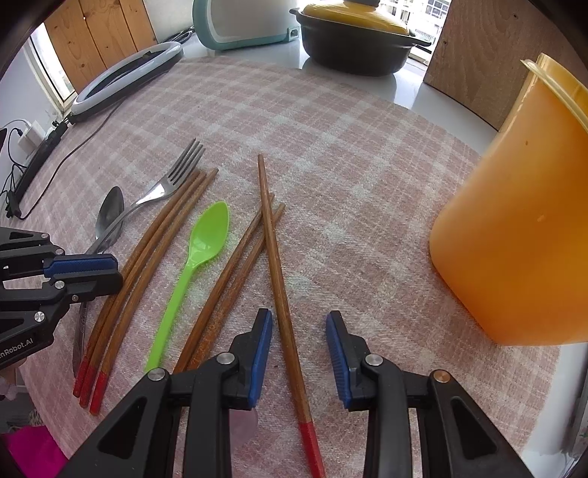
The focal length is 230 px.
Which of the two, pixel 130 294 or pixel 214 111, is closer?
pixel 130 294

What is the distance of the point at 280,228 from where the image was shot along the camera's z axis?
0.148m

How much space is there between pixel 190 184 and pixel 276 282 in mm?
103

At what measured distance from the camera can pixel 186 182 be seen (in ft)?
0.536

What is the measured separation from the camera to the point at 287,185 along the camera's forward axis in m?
0.161

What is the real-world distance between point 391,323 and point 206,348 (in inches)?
4.27

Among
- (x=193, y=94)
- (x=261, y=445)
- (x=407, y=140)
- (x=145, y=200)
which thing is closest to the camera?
(x=261, y=445)

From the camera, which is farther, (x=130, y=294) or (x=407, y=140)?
(x=407, y=140)

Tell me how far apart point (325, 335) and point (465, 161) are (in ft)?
0.709

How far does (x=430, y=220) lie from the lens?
150 millimetres

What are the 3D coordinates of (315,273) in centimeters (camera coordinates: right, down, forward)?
(1.3, 2.1, 13.5)

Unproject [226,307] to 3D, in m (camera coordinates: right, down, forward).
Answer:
(-0.038, 0.039, 0.123)

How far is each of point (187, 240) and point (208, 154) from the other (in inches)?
3.09

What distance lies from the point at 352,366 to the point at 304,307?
5.8cm

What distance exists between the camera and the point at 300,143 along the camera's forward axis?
17.9cm

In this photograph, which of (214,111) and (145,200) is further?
(214,111)

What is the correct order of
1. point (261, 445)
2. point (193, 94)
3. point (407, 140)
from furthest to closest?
1. point (193, 94)
2. point (407, 140)
3. point (261, 445)

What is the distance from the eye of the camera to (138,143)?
0.628ft

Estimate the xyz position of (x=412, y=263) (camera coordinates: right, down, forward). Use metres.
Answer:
(0.078, 0.015, 0.137)

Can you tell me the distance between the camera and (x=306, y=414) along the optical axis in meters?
0.096

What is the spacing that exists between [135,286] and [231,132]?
14.9 cm

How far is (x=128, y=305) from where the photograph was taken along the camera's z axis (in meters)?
0.124

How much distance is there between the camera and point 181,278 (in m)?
0.130
